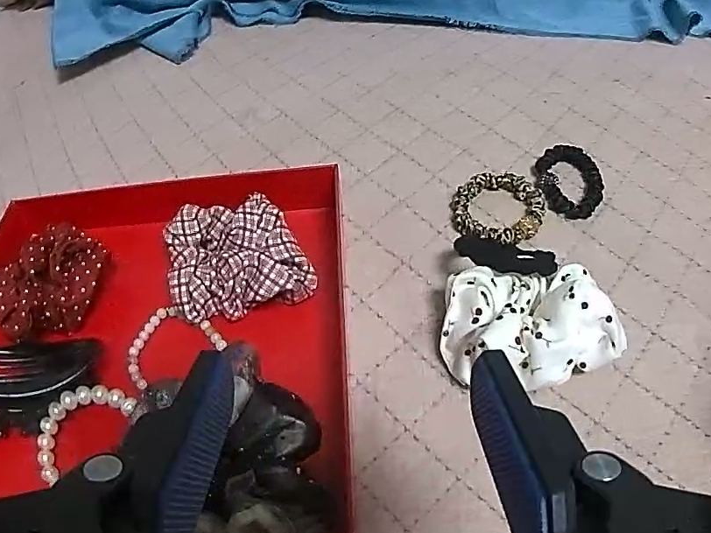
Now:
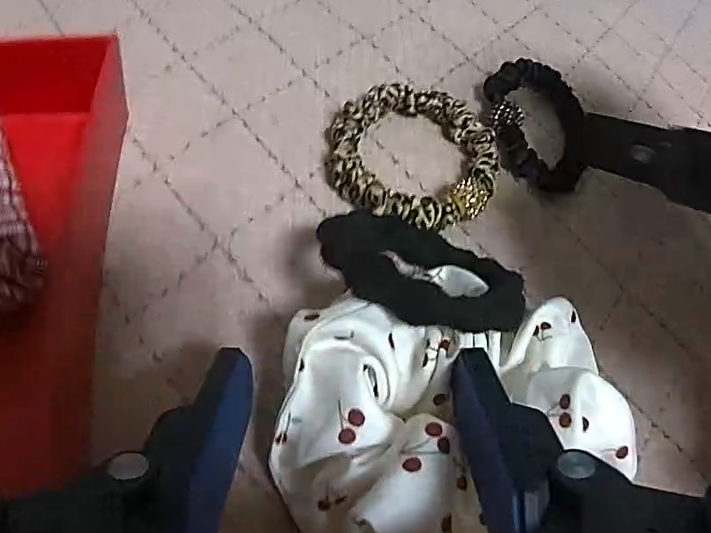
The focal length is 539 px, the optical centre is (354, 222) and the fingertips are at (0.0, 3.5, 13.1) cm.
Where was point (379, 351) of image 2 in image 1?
[487, 285]
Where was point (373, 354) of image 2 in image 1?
[484, 286]
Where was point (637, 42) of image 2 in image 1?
[642, 113]
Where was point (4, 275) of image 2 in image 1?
[300, 279]
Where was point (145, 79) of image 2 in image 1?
[346, 188]
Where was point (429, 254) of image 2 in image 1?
[510, 251]
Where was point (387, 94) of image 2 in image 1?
[480, 179]
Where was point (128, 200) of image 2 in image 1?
[353, 248]
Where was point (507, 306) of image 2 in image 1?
[547, 264]
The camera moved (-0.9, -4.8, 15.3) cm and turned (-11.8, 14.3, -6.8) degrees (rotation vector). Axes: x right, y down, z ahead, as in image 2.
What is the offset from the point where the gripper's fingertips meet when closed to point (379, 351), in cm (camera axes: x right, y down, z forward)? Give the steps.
In image 1: (487, 285)
Lens distortion: small
Corrected for the turn = (487, 285) rotated by (11.8, -14.3, 6.8) degrees = (348, 180)
Parallax in y = 180 - 351 = -171 px
Pixels from centre = 180 - 222 = -42 px
Depth = (focal length * move down - pixels from centre * move ahead) / parallax = (539 * (-4.8) - (-42) * 15.3) / (-171) = (-2587.2 - (-642.6)) / (-171) = -1944.6 / (-171) = 11.4 cm
Right of the camera = (x - centre x) * depth / focal length = (379 - 354) * 11.4 / 539 = 0.5 cm
Down from the camera = (y - centre y) * depth / focal length = (351 - 222) * 11.4 / 539 = 2.7 cm
Offset = (right, down, depth) - fingertips = (0.5, 2.7, 11.4) - (0.0, 3.5, 13.1) = (0.5, -0.8, -1.7) cm
Between the fingers? maybe
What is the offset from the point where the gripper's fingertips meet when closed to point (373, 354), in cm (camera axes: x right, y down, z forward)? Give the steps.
In image 1: (484, 286)
Lens distortion: small
Corrected for the turn = (484, 286) rotated by (11.8, -14.3, 6.8) degrees = (345, 181)
Parallax in y = 181 - 354 = -173 px
Pixels from centre = 181 - 222 = -41 px
Depth = (focal length * move down - pixels from centre * move ahead) / parallax = (539 * (-4.8) - (-41) * 15.3) / (-173) = (-2587.2 - (-627.3)) / (-173) = -1959.9 / (-173) = 11.3 cm
Right of the camera = (x - centre x) * depth / focal length = (373 - 354) * 11.3 / 539 = 0.4 cm
Down from the camera = (y - centre y) * depth / focal length = (354 - 222) * 11.3 / 539 = 2.8 cm
Offset = (right, down, depth) - fingertips = (0.4, 2.8, 11.3) - (0.0, 3.5, 13.1) = (0.4, -0.7, -1.8) cm
Between the fingers? maybe
